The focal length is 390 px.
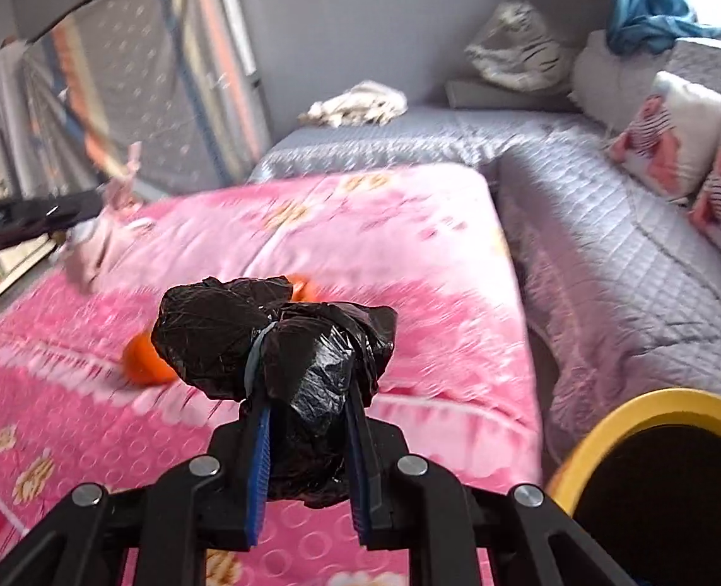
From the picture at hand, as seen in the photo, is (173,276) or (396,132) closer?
(173,276)

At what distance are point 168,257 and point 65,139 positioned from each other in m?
2.365

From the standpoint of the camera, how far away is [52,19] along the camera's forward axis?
1667 millimetres

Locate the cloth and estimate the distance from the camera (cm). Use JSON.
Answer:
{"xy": [94, 255], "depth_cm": 19.2}

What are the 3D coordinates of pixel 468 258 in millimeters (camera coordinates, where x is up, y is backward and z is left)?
(35, -381, -110)

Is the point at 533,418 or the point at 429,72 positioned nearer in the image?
the point at 533,418

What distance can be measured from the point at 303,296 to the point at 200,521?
27.5 cm

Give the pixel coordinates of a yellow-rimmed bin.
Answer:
(687, 404)

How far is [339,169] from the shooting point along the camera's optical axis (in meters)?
1.398

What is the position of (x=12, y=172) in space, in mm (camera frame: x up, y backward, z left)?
(971, -2006, 2674)

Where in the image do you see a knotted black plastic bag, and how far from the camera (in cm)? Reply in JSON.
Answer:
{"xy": [277, 337], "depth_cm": 11.9}

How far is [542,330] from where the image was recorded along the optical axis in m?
0.764

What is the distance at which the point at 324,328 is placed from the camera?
0.122 m

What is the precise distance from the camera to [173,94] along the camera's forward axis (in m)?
1.703

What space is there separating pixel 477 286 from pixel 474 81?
1.905 metres

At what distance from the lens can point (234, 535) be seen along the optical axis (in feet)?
0.201

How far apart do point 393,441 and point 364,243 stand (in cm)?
34.5

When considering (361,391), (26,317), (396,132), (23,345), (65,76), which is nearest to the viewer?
(361,391)

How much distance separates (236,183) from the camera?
77.41 inches

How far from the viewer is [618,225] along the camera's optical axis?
0.657 metres
